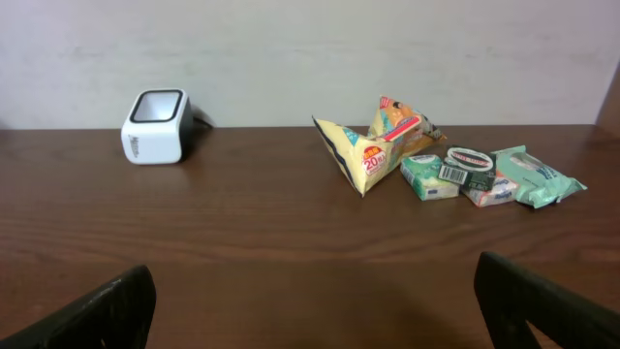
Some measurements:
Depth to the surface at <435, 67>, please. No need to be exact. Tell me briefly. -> Looks like 54cm.
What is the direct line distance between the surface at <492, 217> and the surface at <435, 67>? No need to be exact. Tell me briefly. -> About 29cm, straight-line.
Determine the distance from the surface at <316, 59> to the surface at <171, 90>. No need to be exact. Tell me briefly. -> Close to 25cm.
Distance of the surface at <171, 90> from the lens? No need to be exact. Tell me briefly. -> Depth: 52cm.
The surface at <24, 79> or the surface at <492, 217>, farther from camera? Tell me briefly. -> I think the surface at <24, 79>.
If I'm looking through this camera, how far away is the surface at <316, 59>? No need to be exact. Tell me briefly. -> I'd say 54cm.
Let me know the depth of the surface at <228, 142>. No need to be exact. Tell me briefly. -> It's about 56cm away.
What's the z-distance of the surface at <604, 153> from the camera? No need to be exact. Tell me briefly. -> The surface at <604, 153> sits about 51cm away.
